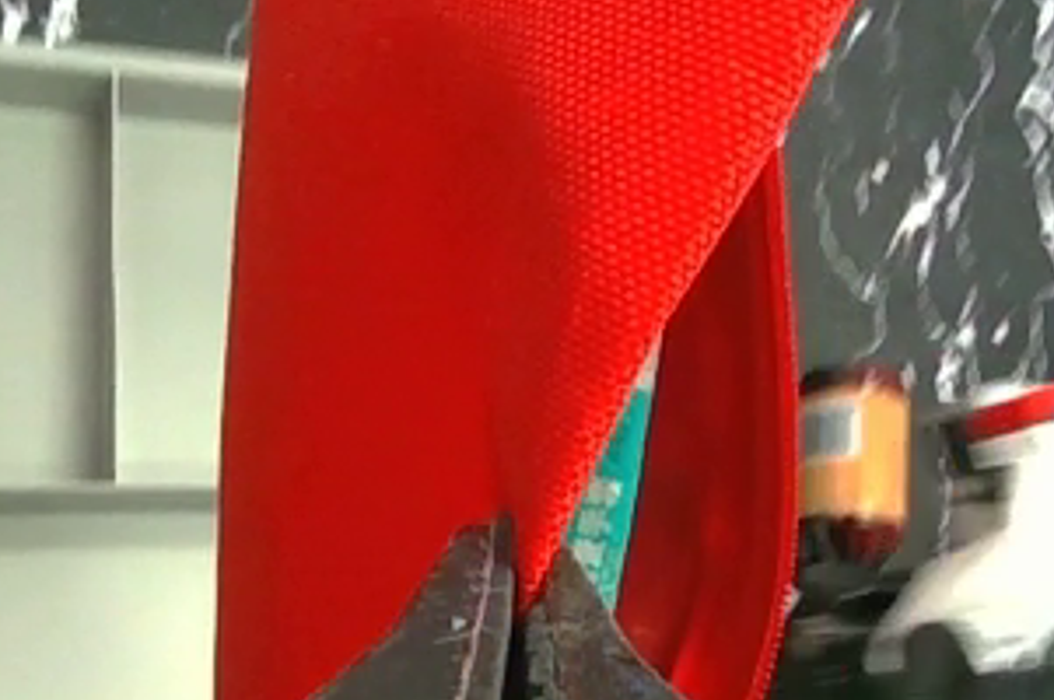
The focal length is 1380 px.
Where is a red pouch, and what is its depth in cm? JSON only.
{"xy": [527, 89], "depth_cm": 13.0}
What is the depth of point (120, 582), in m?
0.443
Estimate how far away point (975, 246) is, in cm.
62.3
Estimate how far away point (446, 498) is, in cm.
14.2
